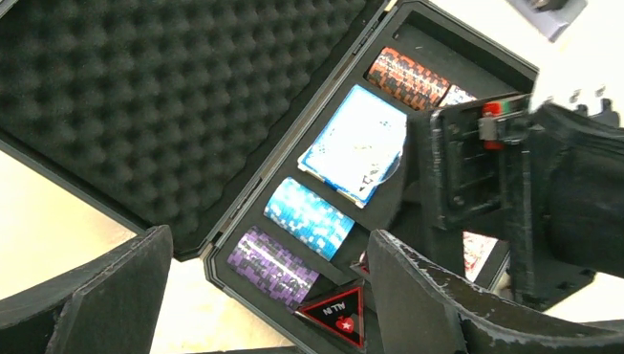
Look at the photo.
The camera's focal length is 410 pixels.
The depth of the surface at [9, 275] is 15 in.
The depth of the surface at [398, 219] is 8 in.
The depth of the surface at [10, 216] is 15 in.
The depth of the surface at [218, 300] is 15 in.
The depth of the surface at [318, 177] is 14 in.
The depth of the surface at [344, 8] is 15 in.
